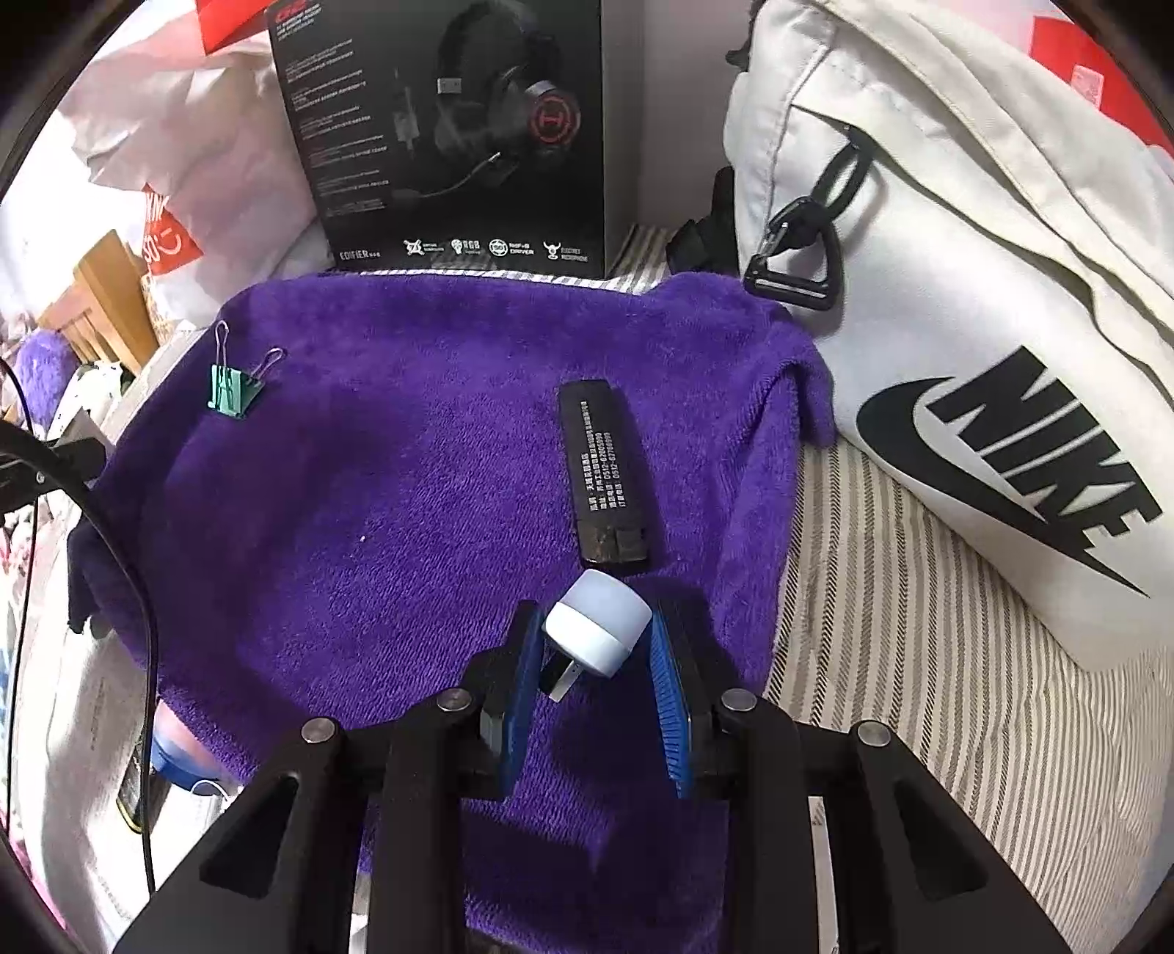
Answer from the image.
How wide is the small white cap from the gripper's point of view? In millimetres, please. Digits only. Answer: 22
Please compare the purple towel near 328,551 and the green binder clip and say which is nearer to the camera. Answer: purple towel
